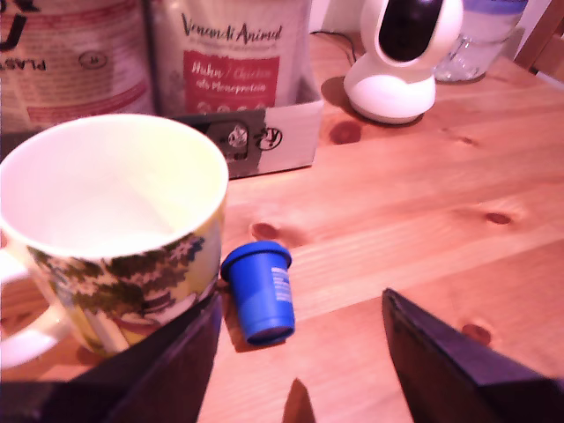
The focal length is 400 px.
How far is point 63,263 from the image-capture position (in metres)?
0.124

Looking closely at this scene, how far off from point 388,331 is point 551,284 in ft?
0.581

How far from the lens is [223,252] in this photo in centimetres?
23.2

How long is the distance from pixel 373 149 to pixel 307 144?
75 millimetres

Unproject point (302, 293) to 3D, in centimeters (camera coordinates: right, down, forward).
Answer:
(1.2, 4.4, 21.7)

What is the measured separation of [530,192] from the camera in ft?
1.016

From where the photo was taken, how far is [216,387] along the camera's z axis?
0.577ft

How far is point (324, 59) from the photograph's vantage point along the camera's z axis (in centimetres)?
45.2

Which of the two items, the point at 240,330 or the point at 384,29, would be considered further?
the point at 384,29

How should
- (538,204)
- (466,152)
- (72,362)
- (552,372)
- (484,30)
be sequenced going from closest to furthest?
(72,362), (552,372), (538,204), (466,152), (484,30)

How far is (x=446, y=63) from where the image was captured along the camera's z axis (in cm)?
42.8

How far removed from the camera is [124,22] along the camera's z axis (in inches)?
7.86

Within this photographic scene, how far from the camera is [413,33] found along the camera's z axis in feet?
1.022

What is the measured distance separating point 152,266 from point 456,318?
0.540 feet

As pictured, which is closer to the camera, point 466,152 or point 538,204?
point 538,204

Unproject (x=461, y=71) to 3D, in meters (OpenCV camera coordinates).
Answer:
(0.196, -0.152, 0.438)

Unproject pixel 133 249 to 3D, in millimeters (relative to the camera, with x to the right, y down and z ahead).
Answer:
(-46, 12, 126)

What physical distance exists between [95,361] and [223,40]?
170 mm

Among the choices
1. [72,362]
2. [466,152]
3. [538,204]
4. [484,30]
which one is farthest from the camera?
[484,30]

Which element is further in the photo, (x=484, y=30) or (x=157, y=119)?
(x=484, y=30)

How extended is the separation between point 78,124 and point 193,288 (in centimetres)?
8.5

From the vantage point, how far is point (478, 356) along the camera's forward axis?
0.086 m

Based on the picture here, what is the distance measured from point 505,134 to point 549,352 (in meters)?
0.230
